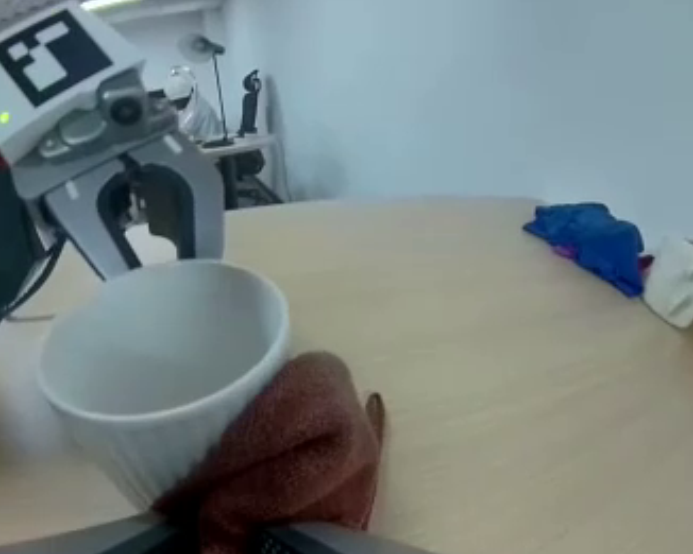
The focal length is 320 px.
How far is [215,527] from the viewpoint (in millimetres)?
75

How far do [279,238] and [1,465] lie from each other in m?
0.392

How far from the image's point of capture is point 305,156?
8.055 ft

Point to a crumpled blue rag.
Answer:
(594, 243)

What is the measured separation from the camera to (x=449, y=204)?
0.649 meters

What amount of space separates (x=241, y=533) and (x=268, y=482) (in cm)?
2.0

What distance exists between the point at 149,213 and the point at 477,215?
56.2 cm

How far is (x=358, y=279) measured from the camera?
1.146ft

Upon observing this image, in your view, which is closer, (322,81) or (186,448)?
(186,448)

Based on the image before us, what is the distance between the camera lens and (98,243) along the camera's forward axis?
0.450ft

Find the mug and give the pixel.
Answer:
(158, 370)

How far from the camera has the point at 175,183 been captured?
0.173 meters

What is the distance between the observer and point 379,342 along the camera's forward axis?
26.0 cm

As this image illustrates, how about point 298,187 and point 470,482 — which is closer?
point 470,482

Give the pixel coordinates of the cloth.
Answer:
(275,455)

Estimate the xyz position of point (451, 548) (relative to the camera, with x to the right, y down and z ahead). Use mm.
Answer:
(62, 125, 129)

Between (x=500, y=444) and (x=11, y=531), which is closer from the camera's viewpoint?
(x=11, y=531)

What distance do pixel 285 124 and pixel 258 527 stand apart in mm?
2981

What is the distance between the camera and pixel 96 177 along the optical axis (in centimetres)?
14.6

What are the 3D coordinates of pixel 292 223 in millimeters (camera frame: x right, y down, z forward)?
(-78, -80, 489)
